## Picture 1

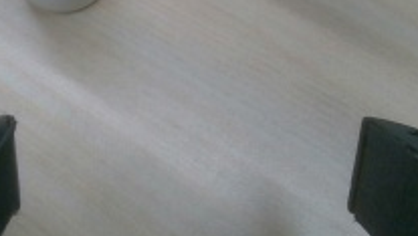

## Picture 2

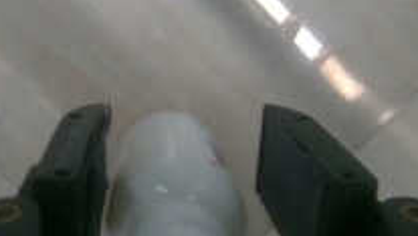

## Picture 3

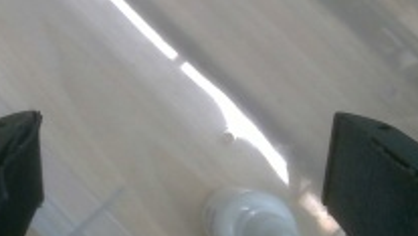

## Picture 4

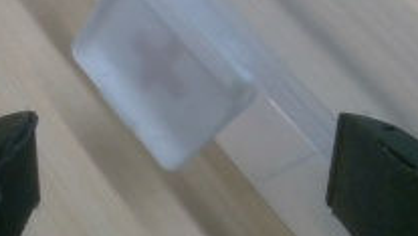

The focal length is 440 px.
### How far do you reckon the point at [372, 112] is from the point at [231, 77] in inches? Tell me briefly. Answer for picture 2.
It comes to 1.8 in.

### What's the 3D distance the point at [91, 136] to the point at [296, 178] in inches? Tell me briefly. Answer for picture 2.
Estimated: 1.6 in.

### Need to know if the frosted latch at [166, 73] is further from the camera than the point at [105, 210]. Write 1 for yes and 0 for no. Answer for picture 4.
0

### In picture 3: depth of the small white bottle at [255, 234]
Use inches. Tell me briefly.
Somewhere near 8.8 in.

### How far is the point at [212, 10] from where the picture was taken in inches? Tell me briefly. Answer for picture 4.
Depth: 5.5 in.

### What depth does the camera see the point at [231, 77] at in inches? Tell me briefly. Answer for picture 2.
5.5 in.

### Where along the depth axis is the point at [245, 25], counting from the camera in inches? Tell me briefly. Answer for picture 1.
5.6 in or so.

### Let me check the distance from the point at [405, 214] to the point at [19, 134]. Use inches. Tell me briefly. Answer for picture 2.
Close to 4.3 in.

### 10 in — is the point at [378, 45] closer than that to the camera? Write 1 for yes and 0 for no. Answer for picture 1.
1

